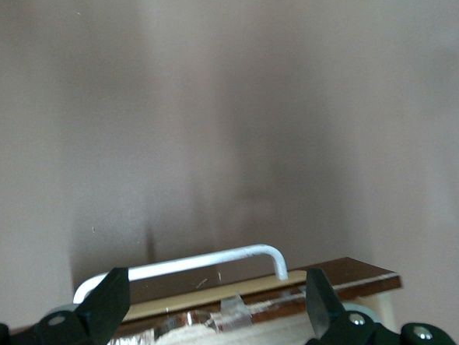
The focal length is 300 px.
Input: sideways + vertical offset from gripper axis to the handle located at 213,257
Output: Move the gripper 1.5 cm left and 5.4 cm down.
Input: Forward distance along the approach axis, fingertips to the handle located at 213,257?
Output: About 15.3 cm.
